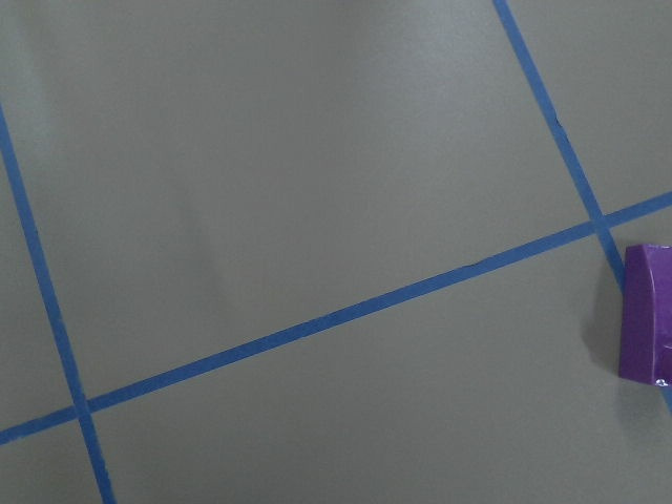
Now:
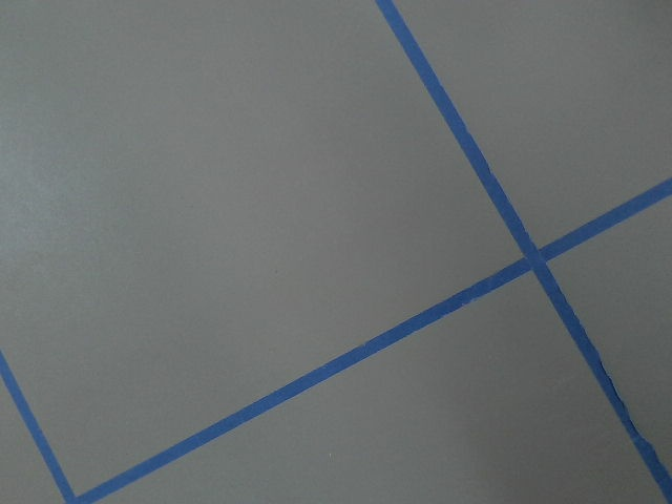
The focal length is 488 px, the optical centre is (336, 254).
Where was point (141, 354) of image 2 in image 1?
out of view
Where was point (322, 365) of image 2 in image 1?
out of view
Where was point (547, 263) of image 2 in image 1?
[96, 413]
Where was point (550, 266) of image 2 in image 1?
[98, 416]
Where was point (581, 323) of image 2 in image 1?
[113, 477]
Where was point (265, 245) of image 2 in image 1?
out of view
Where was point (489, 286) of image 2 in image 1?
[41, 426]
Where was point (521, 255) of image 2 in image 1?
[75, 402]
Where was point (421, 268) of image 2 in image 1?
out of view
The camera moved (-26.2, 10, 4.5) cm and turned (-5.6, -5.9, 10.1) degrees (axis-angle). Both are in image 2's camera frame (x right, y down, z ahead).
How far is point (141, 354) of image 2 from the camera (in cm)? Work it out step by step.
Match in image 1: out of view, so can't triangulate
Depth by eye ≈ 37.8 cm
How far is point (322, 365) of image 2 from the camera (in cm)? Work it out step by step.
Match in image 1: out of view, so can't triangulate
Depth by eye ≈ 35.8 cm
